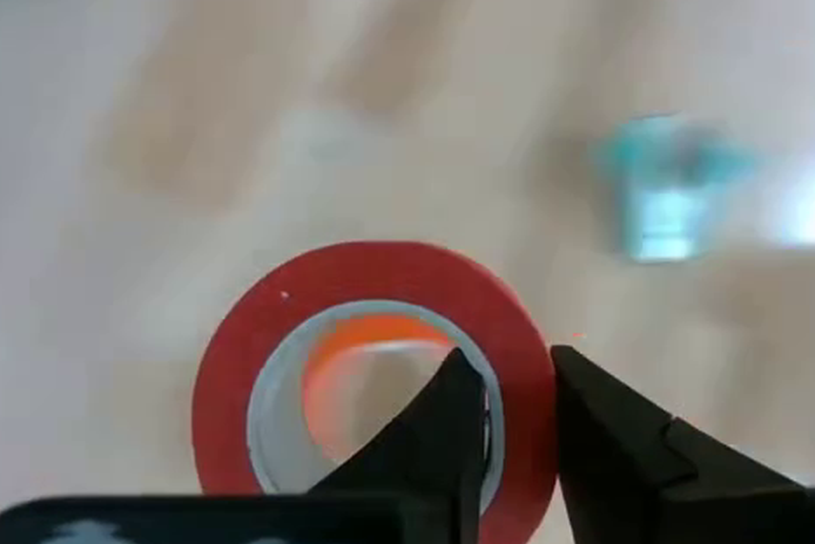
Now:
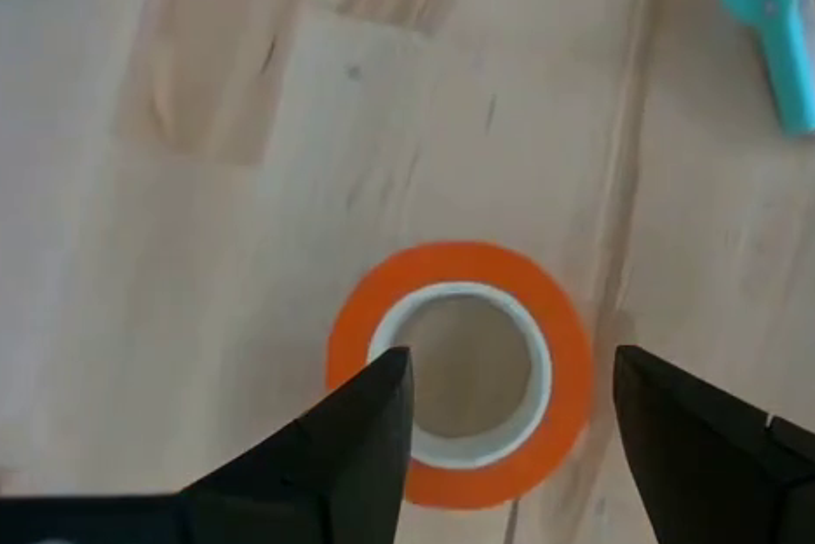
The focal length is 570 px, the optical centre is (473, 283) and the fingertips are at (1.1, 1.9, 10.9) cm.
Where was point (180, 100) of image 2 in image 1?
[163, 139]
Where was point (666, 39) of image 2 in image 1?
[549, 176]
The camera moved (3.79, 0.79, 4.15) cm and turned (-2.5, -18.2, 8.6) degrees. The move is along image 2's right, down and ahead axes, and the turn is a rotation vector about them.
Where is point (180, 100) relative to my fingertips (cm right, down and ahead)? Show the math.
Match in image 1: (163, 139)
Lens distortion: small
Corrected for the turn = (163, 139) rotated by (2.5, 18.2, -8.6) degrees = (349, 160)
Shift in x = 349 - 180 = 169 px
Pixels from centre = 349 - 473 = -124 px
Depth = (focal length × move right - pixels from centre × move ahead) / shift = (570 × 3.79 - (-124) × 4.15) / 169 = (2160.3 - (-514.6)) / 169 = 2674.9 / 169 = 15.8 cm
Right of the camera ≈ -8.2 cm
Down from the camera ≈ -5.2 cm
Offset = (right, down, depth) - fingertips = (-8.2, -5.2, 15.8) - (1.1, 1.9, 10.9) = (-9.3, -7.1, 4.9) cm
Between the fingers? no
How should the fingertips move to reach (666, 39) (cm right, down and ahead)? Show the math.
Match in image 1: (549, 176)
Lens distortion: small
Corrected for the turn = (549, 176) rotated by (2.5, 18.2, -8.6) degrees = (728, 112)
Shift in y = 112 - 39 = 73 px
Pixels from centre = 112 - 283 = -171 px
Depth = (focal length × move down - pixels from centre × move ahead) / shift = (570 × 0.79 - (-171) × 4.15) / 73 = (450.3 - (-709.65)) / 73 = 1159.95 / 73 = 15.9 cm
Right of the camera = (x - centre x) × depth / focal length = (666 - 473) × 15.9 / 570 = 5.4 cm
Down from the camera = (y - centre y) × depth / focal length = (39 - 283) × 15.9 / 570 = -6.8 cm
Offset = (right, down, depth) - fingertips = (5.4, -6.8, 15.9) - (1.1, 1.9, 10.9) = (4.3, -8.7, 5.0) cm
Between the fingers? no
